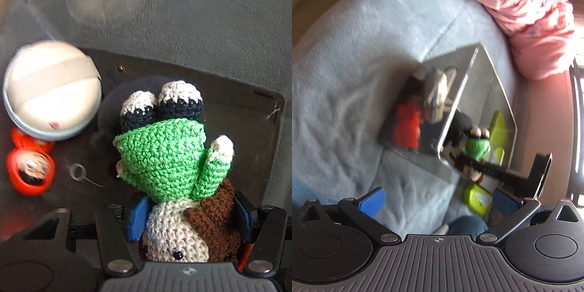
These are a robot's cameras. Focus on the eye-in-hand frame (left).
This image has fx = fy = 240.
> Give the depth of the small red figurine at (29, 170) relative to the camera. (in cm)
~22.7 cm
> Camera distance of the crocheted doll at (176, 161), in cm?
~11.8 cm
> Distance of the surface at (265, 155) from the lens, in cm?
~22.9 cm
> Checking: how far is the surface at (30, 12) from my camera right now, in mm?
~341 mm
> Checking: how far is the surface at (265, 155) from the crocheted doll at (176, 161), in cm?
~15.6 cm
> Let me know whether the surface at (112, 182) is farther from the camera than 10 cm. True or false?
true
